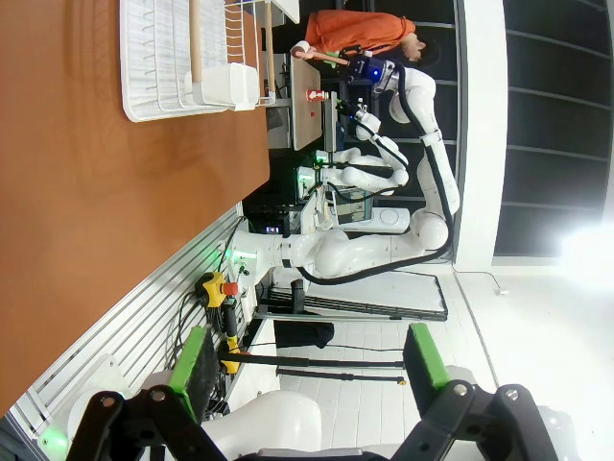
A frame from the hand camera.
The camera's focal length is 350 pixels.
(1) Depth to pixel x=363, y=427, please.
1: 4.8 ft
2: 8.1 ft
Solution: 2
(2) Does pixel x=197, y=292 appear closer to the camera than pixel x=474, y=143 in this picture?
1: Yes
2: No
Solution: 1
(3) What's the length of the vector from pixel x=229, y=318 to pixel x=371, y=421?
1: 12.2 ft
2: 6.9 ft
3: 3.9 ft
Solution: 2
